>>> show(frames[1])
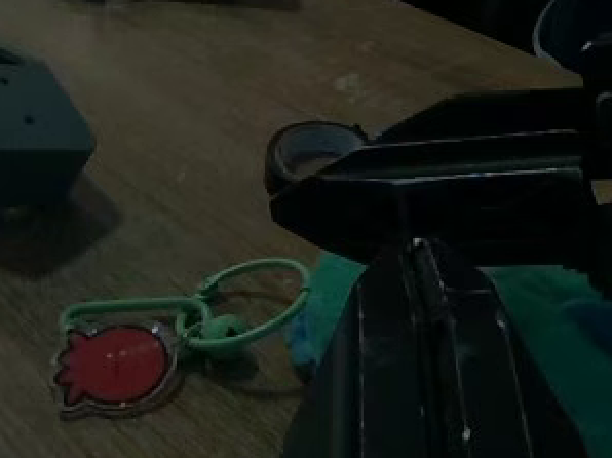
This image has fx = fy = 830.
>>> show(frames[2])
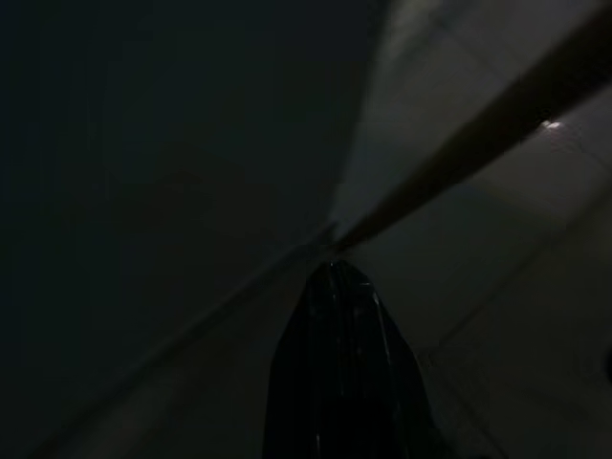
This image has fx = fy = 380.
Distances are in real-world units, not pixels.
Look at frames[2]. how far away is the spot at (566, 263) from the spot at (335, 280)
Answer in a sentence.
In the real scene, the spot at (335, 280) and the spot at (566, 263) are separated by 83.7 centimeters, point to point.
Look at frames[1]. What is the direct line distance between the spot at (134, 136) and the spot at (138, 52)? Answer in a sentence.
The distance separating the spot at (134, 136) and the spot at (138, 52) is roughly 9.4 centimeters.
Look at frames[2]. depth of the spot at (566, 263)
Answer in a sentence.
The spot at (566, 263) appears at a camera distance of 76.7 centimeters.
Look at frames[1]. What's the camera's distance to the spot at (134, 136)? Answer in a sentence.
The z-distance from the camera to the spot at (134, 136) is 36.4 centimeters.
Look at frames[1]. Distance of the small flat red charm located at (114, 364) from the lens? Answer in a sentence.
From where the picture was taken, the small flat red charm located at (114, 364) is about 25.1 centimeters away.
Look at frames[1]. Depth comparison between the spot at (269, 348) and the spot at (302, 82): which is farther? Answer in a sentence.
As for the spot at (269, 348) and the spot at (302, 82), the farther away is the spot at (302, 82).
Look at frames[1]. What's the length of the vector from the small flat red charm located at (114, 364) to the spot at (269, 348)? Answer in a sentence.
The distance from the small flat red charm located at (114, 364) to the spot at (269, 348) is 4.6 centimeters.
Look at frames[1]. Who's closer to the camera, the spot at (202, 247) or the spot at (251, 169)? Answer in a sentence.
Depth-wise, of the spot at (202, 247) and the spot at (251, 169), the nearer is the spot at (202, 247).
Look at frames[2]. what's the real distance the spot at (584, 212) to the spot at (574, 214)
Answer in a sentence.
The distance of the spot at (584, 212) from the spot at (574, 214) is about 2.1 centimeters.
